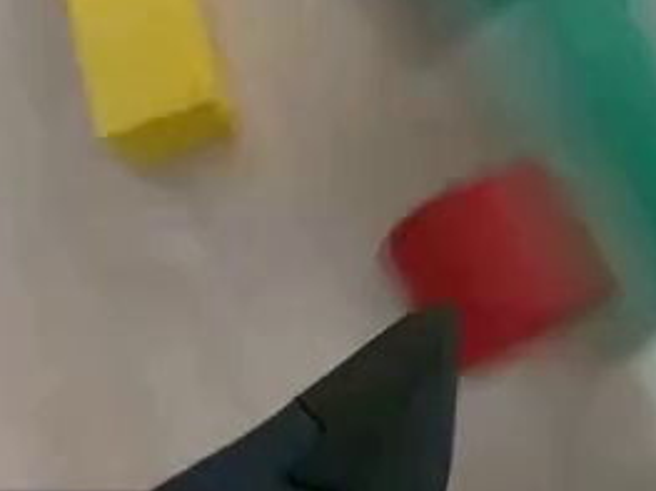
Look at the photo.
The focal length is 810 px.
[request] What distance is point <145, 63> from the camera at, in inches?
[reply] Around 6.9 in.
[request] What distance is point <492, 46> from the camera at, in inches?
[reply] Around 6.9 in.
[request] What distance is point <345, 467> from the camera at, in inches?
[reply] Around 2.6 in.
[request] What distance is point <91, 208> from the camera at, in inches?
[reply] Around 7.4 in.
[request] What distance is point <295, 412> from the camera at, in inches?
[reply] Around 3.0 in.
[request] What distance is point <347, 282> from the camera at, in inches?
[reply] Around 6.6 in.
